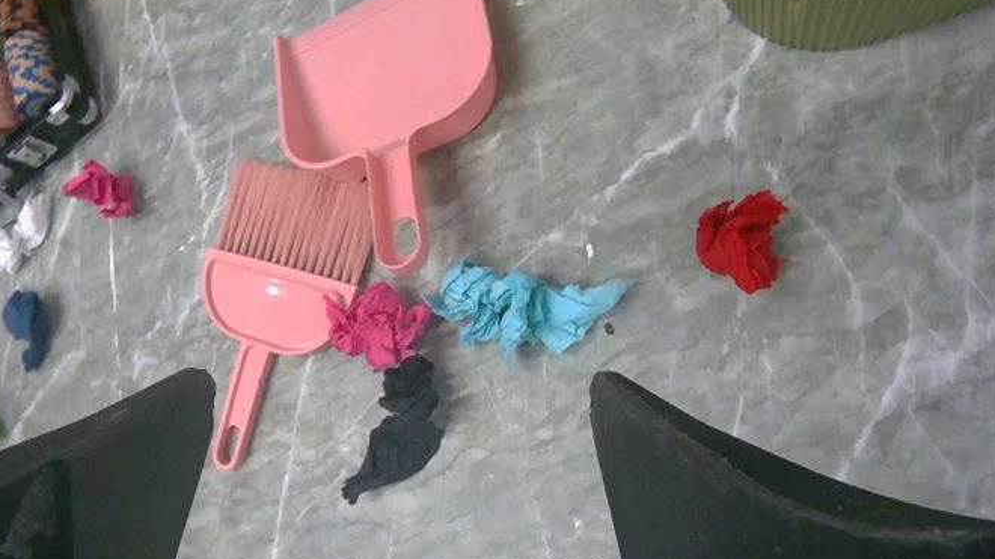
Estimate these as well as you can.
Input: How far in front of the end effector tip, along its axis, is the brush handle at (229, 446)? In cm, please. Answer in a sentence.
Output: In the pointing direction, the distance still to close between the jaws and the brush handle at (229, 446) is 11.3 cm.
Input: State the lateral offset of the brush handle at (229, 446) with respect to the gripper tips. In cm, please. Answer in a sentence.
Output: The side offset from the fingertips to the brush handle at (229, 446) works out to 11.6 cm left.
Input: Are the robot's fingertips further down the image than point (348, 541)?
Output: No.
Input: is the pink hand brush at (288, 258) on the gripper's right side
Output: No
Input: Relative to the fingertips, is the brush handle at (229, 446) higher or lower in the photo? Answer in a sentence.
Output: In the photo, the brush handle at (229, 446) appears lower than the fingertips.
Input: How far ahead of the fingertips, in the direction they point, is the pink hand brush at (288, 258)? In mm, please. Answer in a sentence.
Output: To be level with the pink hand brush at (288, 258), the gripper must still advance 201 mm.
